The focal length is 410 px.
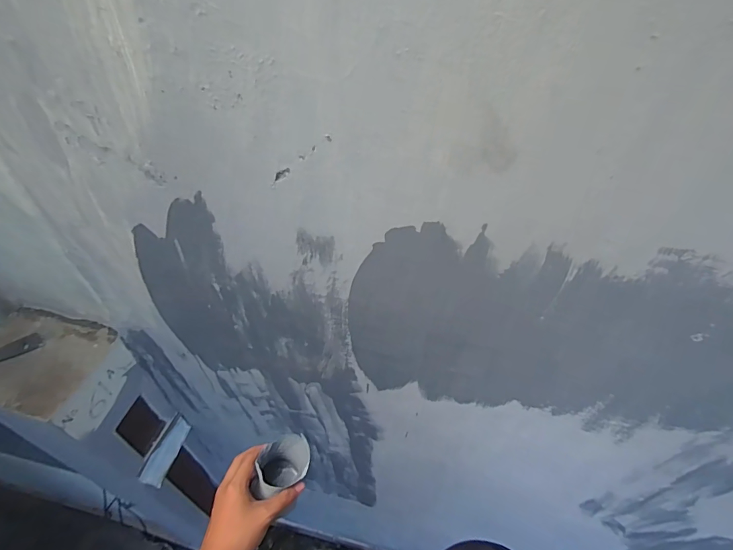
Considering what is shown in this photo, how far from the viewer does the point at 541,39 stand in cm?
35.4

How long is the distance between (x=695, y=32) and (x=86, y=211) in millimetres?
828

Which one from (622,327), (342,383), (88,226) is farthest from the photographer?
(342,383)

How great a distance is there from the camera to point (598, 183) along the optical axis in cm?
42.9

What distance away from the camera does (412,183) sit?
49.7 cm

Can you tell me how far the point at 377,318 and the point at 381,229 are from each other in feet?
0.664

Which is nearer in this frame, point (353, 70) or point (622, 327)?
point (353, 70)

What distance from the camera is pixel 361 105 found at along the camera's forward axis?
17.50 inches

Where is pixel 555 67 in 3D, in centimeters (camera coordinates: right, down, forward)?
(17.3, -19.0, 36.6)

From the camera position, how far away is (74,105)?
0.554m

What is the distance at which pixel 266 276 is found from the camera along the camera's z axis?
2.323 ft

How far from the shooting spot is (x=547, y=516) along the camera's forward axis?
4.061ft

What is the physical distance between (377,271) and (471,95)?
0.297m

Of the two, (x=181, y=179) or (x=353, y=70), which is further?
(x=181, y=179)

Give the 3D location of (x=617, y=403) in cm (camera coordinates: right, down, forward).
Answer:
(44.7, 22.9, 70.4)

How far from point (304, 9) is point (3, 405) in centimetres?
100.1

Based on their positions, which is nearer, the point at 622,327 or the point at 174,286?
the point at 622,327

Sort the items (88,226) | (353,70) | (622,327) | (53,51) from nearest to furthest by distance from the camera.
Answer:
1. (353,70)
2. (53,51)
3. (622,327)
4. (88,226)

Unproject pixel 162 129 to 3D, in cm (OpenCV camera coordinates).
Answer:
(-25.9, -18.6, 54.7)

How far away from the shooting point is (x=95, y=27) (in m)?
0.467

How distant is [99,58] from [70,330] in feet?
2.523

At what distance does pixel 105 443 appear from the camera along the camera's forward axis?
1.071 m

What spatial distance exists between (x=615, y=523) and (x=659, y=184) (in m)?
1.119
